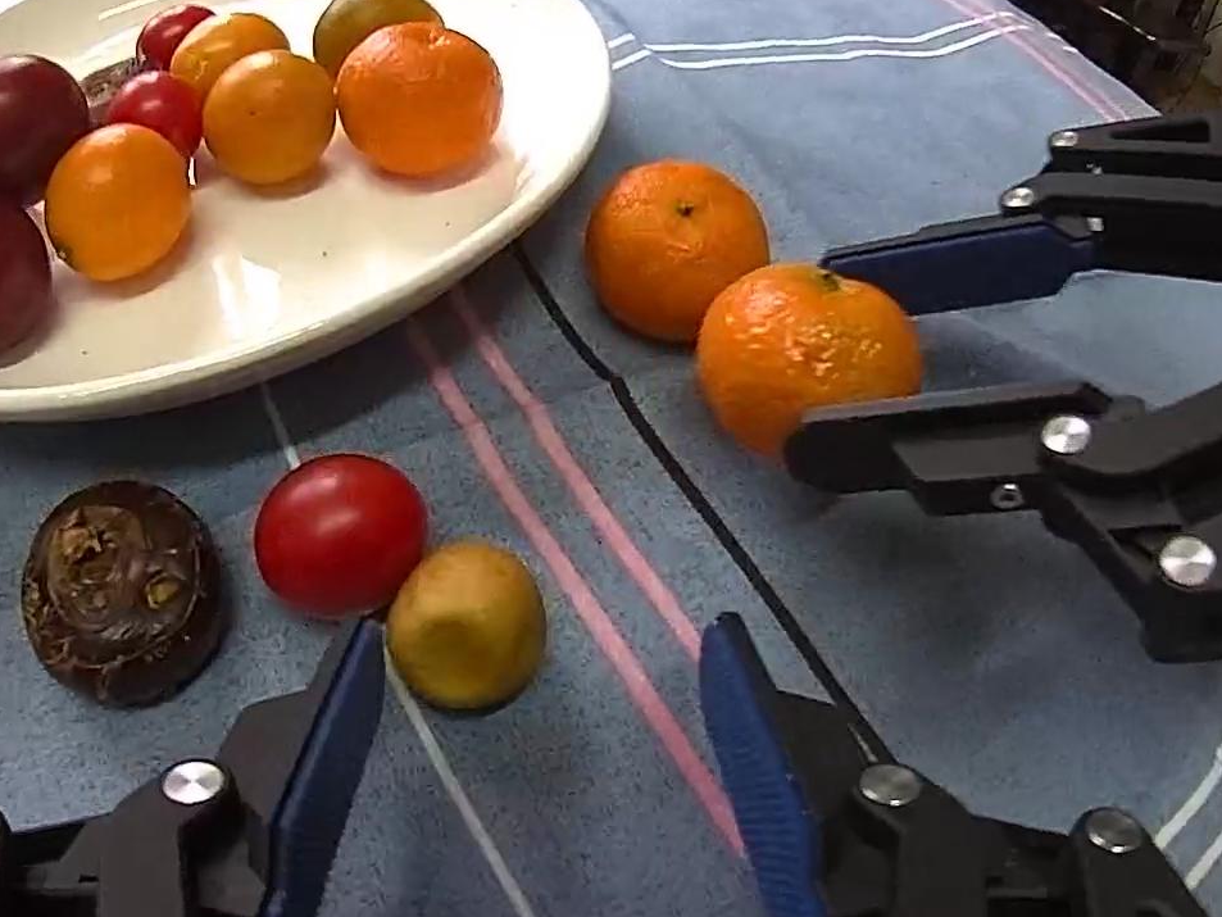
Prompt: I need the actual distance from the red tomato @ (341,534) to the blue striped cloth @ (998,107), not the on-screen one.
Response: Looks like 328mm.

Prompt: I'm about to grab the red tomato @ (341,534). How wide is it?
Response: I'd put it at 28mm.

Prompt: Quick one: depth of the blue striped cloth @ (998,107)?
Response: I'd estimate 285mm.

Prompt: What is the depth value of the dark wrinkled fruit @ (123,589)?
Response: The dark wrinkled fruit @ (123,589) sits about 123mm away.

